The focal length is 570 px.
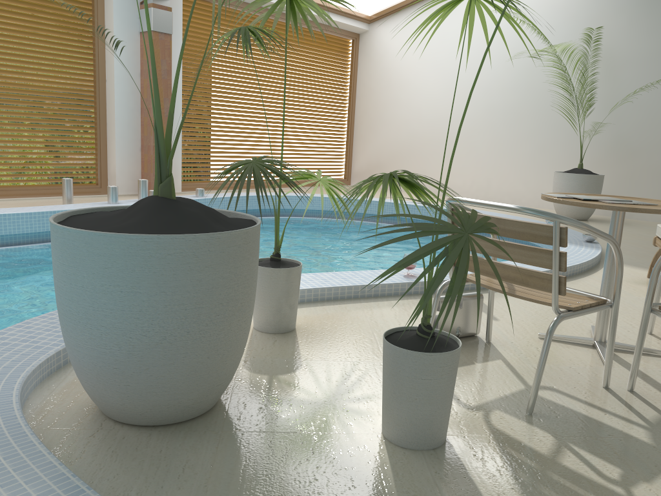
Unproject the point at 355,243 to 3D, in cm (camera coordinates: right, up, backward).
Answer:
(30, 5, -670)

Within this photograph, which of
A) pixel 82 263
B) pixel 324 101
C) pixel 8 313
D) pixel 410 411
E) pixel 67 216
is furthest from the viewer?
pixel 324 101

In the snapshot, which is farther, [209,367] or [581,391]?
[581,391]

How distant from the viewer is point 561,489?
63.4 inches

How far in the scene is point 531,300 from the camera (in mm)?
2254

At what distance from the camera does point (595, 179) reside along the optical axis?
25.5 ft

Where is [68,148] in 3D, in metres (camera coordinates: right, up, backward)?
(-3.51, 1.34, -7.68)

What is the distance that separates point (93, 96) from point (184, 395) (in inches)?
280

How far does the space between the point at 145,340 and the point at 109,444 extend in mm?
354

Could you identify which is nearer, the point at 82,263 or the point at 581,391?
the point at 82,263

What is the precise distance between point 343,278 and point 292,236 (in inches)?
134

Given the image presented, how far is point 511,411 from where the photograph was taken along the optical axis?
2072 mm

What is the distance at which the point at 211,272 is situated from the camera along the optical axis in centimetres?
168

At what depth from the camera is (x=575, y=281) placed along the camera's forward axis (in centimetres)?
421

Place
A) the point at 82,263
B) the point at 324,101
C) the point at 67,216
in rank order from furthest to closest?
the point at 324,101 → the point at 67,216 → the point at 82,263

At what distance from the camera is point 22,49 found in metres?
7.06

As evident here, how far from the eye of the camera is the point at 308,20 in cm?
303

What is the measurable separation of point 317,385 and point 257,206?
6270 mm

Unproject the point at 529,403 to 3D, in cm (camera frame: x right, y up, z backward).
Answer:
(71, -56, -205)

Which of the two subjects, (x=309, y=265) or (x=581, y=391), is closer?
(x=581, y=391)

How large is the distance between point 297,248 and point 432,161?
519 cm

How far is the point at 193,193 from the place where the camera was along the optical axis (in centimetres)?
874

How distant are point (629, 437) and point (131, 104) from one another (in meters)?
7.39
